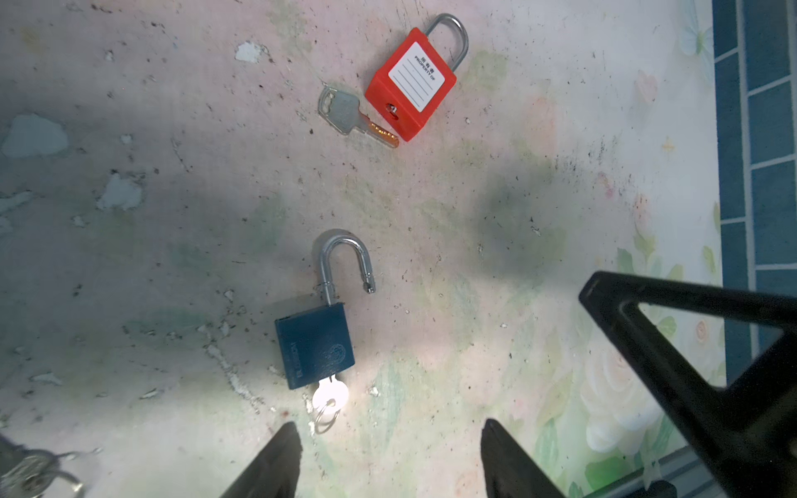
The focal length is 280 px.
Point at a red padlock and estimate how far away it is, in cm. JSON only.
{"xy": [410, 84], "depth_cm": 16.7}
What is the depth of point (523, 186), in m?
0.227
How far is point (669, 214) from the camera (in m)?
0.310
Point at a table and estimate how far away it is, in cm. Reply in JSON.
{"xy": [517, 216], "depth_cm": 22.4}
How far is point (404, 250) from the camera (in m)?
0.185
